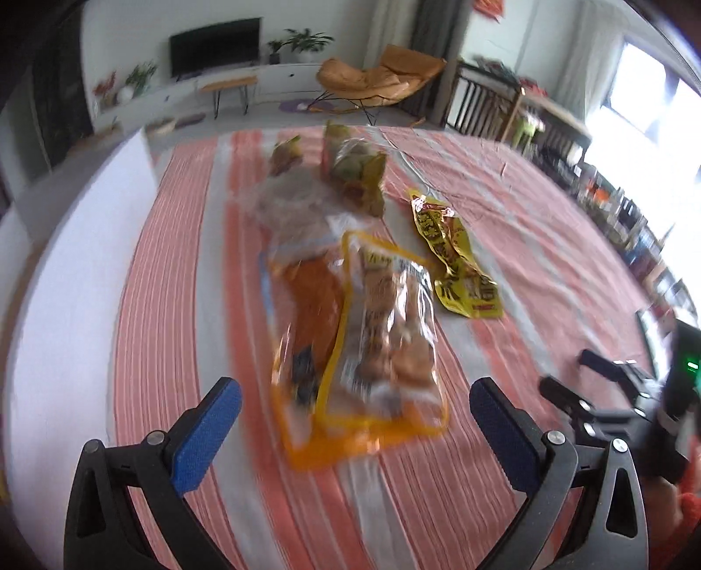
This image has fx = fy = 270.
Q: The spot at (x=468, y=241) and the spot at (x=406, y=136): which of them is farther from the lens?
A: The spot at (x=406, y=136).
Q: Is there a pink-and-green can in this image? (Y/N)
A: N.
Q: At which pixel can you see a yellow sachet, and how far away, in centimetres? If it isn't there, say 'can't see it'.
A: (x=458, y=259), 24.8 cm
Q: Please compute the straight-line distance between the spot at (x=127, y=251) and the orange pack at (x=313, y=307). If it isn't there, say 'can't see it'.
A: 21.5 cm.
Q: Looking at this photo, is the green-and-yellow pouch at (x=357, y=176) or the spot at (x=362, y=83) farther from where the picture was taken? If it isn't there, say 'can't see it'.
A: The spot at (x=362, y=83).
